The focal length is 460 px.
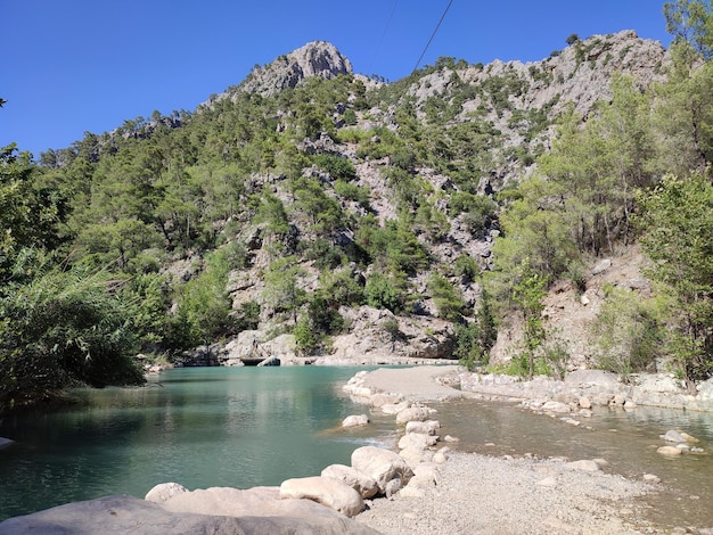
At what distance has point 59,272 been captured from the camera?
14.8 meters

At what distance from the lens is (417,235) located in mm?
78125

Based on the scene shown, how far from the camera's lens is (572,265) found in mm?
27875

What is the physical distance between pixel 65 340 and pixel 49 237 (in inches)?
425

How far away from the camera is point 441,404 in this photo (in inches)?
765

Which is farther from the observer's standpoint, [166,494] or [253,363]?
[253,363]

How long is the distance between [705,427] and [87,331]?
60.7 ft

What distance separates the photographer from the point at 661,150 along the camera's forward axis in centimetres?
2531

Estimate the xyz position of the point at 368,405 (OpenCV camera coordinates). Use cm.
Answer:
(54, 624, 2053)

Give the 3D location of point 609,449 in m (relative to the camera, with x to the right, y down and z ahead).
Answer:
(6.07, 4.35, 10.91)

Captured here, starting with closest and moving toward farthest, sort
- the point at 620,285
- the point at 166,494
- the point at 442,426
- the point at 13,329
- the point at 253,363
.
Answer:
the point at 166,494 → the point at 13,329 → the point at 442,426 → the point at 620,285 → the point at 253,363

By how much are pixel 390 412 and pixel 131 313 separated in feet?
34.2

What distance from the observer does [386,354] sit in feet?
194

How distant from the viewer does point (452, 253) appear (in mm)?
76125

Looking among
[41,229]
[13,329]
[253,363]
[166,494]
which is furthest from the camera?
[253,363]

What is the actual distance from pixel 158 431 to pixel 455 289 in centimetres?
5906

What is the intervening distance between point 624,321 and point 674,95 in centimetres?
1267

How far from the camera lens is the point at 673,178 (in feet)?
57.6

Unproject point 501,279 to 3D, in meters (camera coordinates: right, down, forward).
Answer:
(10.36, 0.85, 32.50)

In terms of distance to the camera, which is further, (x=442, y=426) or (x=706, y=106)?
(x=706, y=106)

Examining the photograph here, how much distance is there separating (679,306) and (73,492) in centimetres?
1959

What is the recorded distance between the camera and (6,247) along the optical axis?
43.1ft

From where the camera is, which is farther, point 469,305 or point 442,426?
point 469,305
